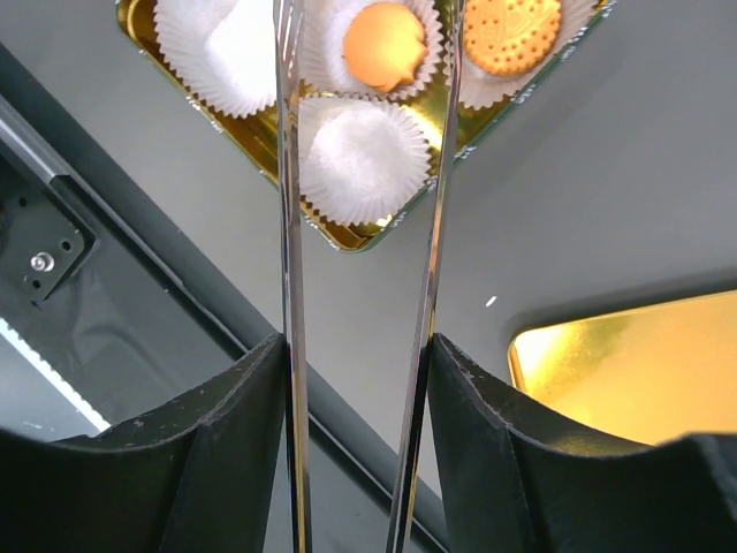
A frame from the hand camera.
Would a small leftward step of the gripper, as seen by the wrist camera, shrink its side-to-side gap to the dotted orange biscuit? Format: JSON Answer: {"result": "no"}
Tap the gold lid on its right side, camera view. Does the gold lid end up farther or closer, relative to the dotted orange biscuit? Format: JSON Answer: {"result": "closer"}
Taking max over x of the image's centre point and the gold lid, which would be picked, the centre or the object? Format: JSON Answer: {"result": "the object"}
